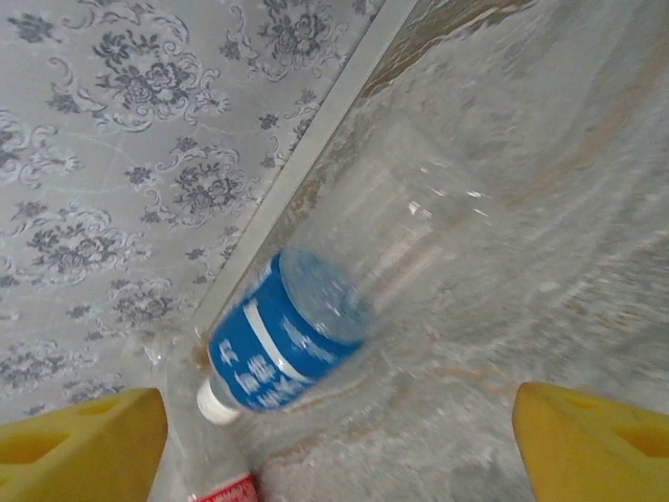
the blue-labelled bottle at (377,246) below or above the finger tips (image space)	Above
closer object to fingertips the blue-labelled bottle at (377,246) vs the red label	The blue-labelled bottle
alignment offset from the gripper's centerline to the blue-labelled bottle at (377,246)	Right 0.023 m and down 0.024 m
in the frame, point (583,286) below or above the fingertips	Above
